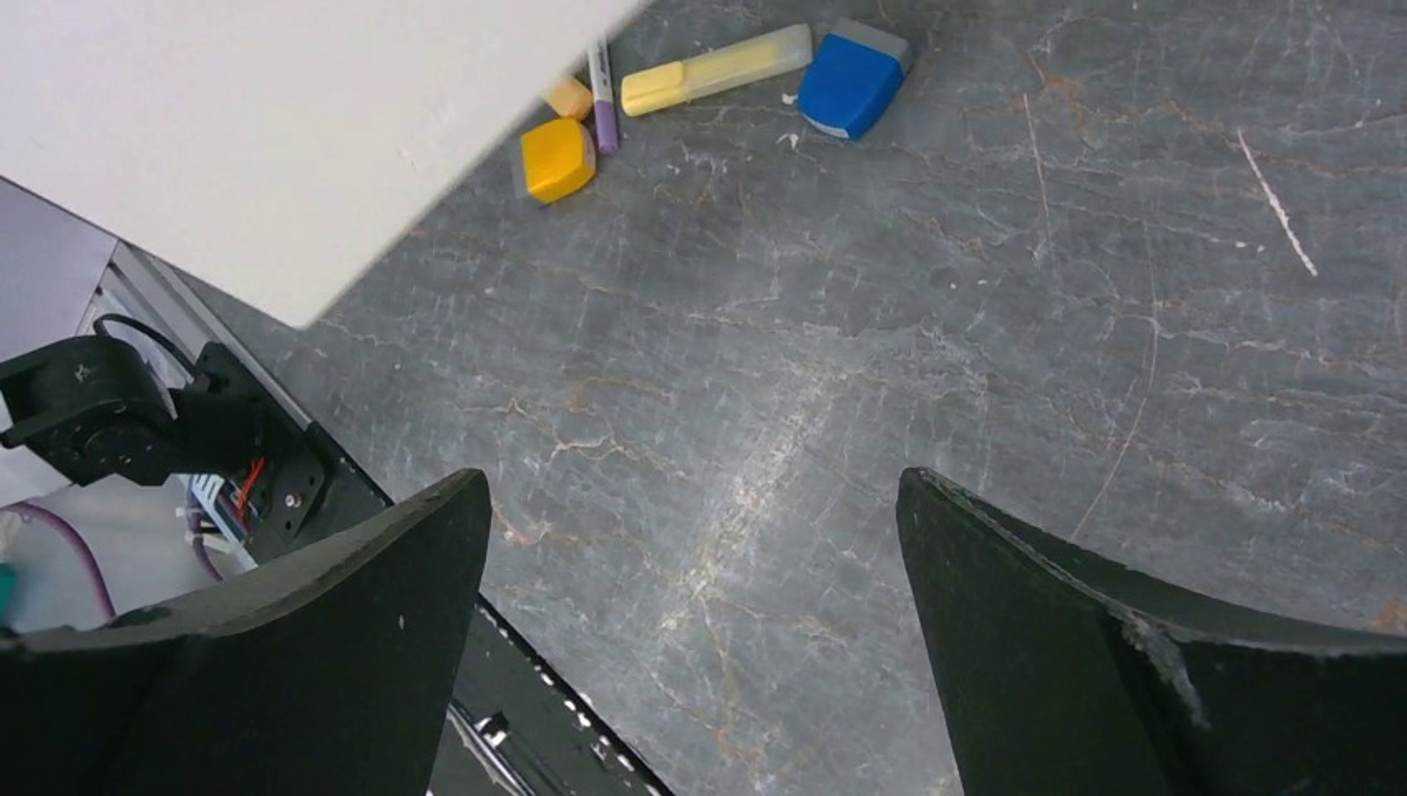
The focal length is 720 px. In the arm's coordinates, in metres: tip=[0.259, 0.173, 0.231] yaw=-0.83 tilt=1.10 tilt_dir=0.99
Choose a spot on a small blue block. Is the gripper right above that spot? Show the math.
Small blue block: pixel (861, 62)
Where the gripper would land: (894, 501)
Gap right in the image ≈ -0.003 m
Gap up in the image ≈ 0.218 m
Image right, in the arm's axes = (cos(yaw), sin(yaw)) = (cos(-0.83), sin(-0.83)) = (0.675, -0.738)
Image up, in the arm's axes = (-sin(yaw), cos(yaw)) = (0.738, 0.675)
Move = gap right × image right + gap up × image up = -0.003 × (0.675, -0.738) + 0.218 × (0.738, 0.675) = (0.159, 0.149) m
New position = tip + move = (0.259, 0.173) + (0.159, 0.149) = (0.418, 0.322) m
Distance to move = √(0.159² + 0.149²) = 0.218 m
Lined up (within 0.02 m)? 0.218 ≥ 0.02, so no
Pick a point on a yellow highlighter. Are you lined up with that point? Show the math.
Yellow highlighter: pixel (774, 53)
Where the gripper would land: (894, 501)
Gap right in the image ≈ -0.052 m
Gap up in the image ≈ 0.243 m
Image right, in the arm's axes = (cos(yaw), sin(yaw)) = (cos(-0.83), sin(-0.83)) = (0.675, -0.738)
Image up, in the arm's axes = (-sin(yaw), cos(yaw)) = (0.738, 0.675)
Move = gap right × image right + gap up × image up = -0.052 × (0.675, -0.738) + 0.243 × (0.738, 0.675) = (0.144, 0.202) m
New position = tip + move = (0.259, 0.173) + (0.144, 0.202) = (0.403, 0.375) m
Distance to move = √(0.144² + 0.202²) = 0.248 m
Lined up (within 0.02 m)? 0.248 ≥ 0.02, so no
